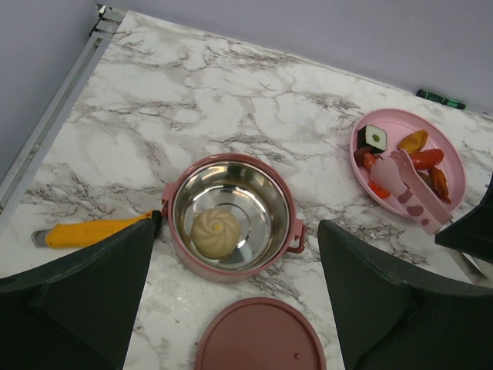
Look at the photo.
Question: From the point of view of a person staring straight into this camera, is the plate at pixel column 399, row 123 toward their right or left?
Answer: Left

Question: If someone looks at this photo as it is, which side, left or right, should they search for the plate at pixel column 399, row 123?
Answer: Right

